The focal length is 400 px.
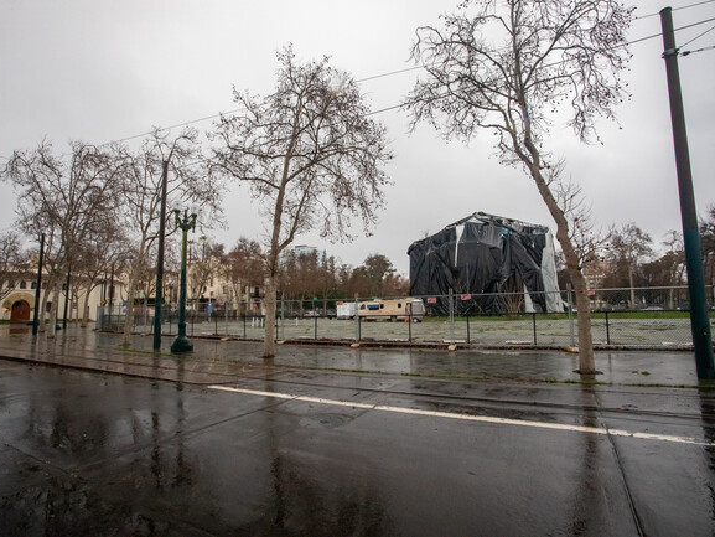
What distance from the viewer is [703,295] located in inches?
323

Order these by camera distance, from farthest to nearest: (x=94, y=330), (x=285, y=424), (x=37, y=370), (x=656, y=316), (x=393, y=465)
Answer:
(x=94, y=330) > (x=656, y=316) > (x=37, y=370) > (x=285, y=424) > (x=393, y=465)

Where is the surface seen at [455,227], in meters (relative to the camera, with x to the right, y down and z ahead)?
(11.97, -5.00, 49.12)

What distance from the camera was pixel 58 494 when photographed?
3.32 meters

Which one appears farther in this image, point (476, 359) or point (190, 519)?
point (476, 359)

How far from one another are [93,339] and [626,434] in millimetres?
25786

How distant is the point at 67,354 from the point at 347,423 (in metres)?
13.8

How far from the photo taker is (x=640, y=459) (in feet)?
13.5

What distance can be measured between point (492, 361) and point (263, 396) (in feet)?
22.9

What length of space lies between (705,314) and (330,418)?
7.90 meters

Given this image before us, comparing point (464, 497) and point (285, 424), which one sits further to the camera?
point (285, 424)

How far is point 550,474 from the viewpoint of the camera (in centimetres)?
376

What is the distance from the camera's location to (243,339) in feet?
66.0

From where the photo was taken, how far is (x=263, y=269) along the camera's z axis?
63.8 m

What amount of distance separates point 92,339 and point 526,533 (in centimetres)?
2594

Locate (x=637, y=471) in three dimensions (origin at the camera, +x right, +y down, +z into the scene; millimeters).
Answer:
(2622, 1907, 3808)

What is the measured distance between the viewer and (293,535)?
9.01ft

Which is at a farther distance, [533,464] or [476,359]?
[476,359]

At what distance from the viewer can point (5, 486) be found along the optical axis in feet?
11.3

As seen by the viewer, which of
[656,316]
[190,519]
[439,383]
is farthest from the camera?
[656,316]

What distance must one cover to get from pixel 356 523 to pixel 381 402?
388cm

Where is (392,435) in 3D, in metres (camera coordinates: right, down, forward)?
(0.43, 2.07, 4.93)

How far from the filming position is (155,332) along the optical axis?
15.7 metres
